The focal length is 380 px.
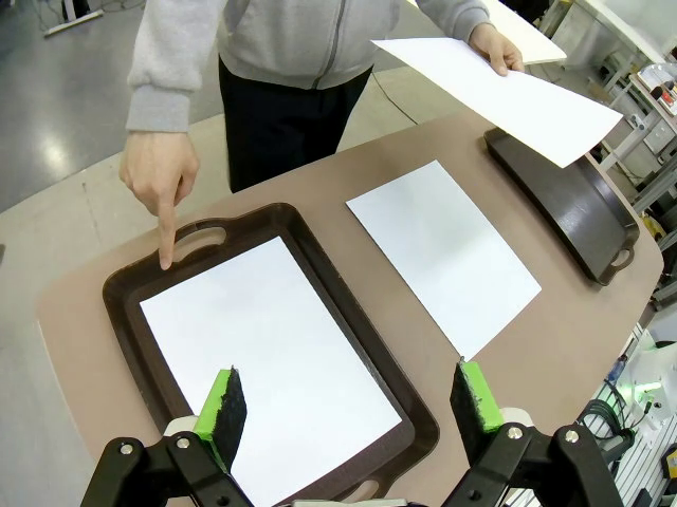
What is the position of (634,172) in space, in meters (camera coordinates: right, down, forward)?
(2.527, -0.717, 2.512)

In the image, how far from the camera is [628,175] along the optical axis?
8.088ft

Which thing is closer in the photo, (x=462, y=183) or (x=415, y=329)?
(x=415, y=329)

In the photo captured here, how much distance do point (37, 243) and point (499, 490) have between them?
178.1cm

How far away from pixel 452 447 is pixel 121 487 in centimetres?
47.3

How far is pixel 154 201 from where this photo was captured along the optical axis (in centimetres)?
38.0

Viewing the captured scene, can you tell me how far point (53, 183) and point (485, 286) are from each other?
1.813 m

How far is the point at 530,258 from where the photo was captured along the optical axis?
2.026 ft

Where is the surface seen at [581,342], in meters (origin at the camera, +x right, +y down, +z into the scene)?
(0.425, 0.151, 0.563)

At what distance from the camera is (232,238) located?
510 mm

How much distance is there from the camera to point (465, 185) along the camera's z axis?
2.162 feet

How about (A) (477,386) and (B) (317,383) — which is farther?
(B) (317,383)

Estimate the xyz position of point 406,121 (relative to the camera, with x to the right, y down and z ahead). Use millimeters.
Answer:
(391, -771, 2072)

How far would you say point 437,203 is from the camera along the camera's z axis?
0.622m

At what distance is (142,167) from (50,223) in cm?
140.5

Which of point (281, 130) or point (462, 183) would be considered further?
point (281, 130)

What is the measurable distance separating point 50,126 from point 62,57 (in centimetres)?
72.9

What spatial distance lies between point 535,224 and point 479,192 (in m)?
0.129

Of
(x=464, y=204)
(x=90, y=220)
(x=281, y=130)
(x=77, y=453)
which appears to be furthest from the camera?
(x=90, y=220)

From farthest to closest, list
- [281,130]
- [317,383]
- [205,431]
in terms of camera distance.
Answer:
[281,130], [317,383], [205,431]

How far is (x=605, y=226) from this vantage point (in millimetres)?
707

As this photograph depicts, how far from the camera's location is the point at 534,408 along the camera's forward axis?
493 mm

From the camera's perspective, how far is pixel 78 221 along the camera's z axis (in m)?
1.356
